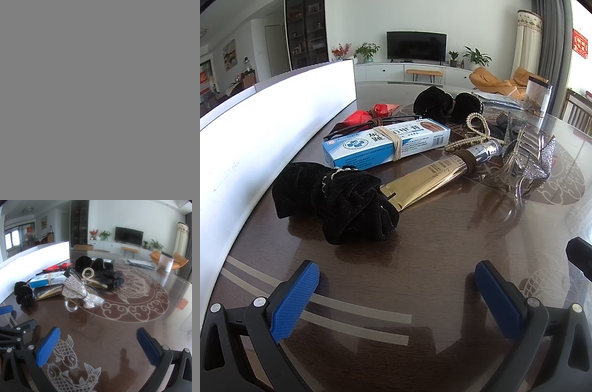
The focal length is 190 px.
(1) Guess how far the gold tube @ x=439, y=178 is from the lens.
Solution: 15.9 cm
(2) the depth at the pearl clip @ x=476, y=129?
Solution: 21.7 cm
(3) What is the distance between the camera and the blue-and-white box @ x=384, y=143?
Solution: 17.5 cm
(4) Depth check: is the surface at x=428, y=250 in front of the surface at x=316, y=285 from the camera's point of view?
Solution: no
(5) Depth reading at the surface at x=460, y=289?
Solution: 10.4 cm
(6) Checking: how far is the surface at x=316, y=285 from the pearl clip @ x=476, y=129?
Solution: 24.2 cm
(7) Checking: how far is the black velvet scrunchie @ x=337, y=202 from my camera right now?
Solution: 10.7 cm
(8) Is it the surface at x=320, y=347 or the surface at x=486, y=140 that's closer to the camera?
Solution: the surface at x=320, y=347
